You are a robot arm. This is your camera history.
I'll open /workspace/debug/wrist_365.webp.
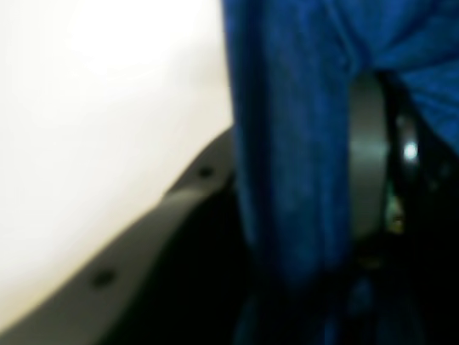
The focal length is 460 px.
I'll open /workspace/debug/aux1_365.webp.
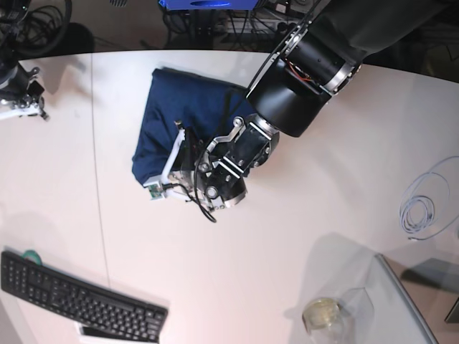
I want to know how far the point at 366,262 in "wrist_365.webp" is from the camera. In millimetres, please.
99
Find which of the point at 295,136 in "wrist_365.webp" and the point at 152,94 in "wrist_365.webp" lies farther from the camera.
point at 152,94 in "wrist_365.webp"
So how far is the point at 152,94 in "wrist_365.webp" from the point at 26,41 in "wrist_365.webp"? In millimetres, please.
34
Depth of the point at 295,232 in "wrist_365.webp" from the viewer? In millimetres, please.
94
